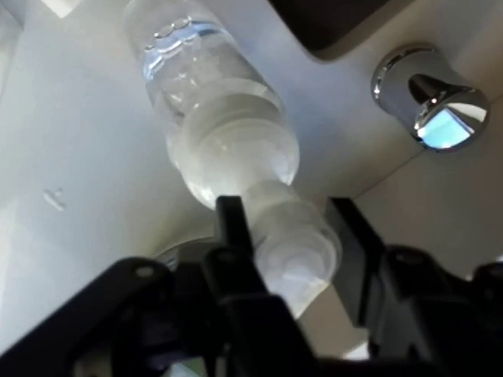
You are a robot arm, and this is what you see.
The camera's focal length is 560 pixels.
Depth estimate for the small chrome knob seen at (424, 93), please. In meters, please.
Roughly 0.300 m.
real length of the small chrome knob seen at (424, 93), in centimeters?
Roughly 6.8 cm.
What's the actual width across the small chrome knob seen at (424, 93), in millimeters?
Roughly 39 mm.
